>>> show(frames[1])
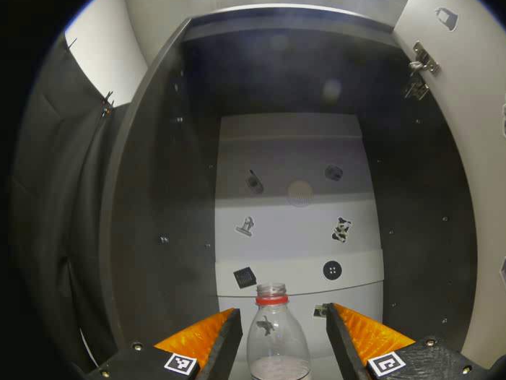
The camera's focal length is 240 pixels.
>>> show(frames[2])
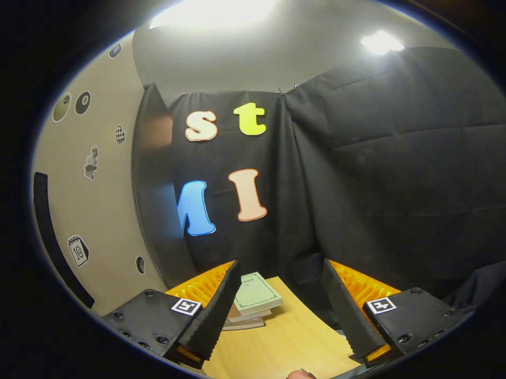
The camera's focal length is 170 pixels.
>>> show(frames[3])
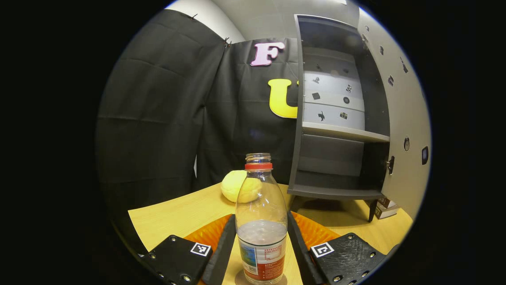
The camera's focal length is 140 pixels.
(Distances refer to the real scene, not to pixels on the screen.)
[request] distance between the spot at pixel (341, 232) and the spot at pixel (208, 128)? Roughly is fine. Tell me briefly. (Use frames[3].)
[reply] 105 centimeters
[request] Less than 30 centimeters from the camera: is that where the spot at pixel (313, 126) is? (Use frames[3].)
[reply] Nope
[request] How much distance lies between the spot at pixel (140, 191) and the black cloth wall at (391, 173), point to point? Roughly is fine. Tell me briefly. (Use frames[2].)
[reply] Just about 77 centimeters.
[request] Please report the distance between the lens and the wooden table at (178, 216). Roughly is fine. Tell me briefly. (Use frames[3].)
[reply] 35 centimeters from the camera.
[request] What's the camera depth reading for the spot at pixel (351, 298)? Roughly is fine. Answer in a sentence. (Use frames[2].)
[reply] I'd say 7 centimeters.
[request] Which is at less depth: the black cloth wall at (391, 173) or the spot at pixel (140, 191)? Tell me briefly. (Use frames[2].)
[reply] The spot at pixel (140, 191), by the look of it.
